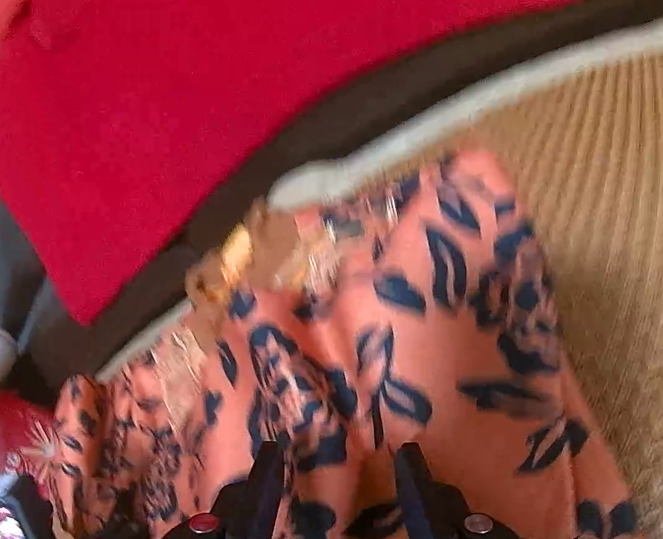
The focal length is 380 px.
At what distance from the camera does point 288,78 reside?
27.7 centimetres

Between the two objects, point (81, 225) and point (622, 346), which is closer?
point (622, 346)

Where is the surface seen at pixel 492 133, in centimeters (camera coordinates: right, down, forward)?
(8.0, -7.3, 17.1)

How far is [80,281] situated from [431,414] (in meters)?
0.493

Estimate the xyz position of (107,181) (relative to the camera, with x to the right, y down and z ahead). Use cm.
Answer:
(-25.0, -11.2, 36.5)

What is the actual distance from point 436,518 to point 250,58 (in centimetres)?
32.8

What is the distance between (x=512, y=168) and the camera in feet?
0.499

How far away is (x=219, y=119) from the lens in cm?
30.7

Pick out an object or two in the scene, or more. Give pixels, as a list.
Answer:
- small screen (4, 533)

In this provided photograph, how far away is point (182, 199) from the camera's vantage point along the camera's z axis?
1.146 feet

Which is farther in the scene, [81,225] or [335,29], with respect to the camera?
[81,225]

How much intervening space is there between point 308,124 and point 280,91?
0.124 ft

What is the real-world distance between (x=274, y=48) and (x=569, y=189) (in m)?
0.247

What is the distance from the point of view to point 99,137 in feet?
1.137

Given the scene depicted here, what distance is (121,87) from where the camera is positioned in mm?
318

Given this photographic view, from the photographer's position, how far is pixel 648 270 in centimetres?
9.2

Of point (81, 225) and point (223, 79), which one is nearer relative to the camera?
point (223, 79)

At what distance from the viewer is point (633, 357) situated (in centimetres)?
8.3
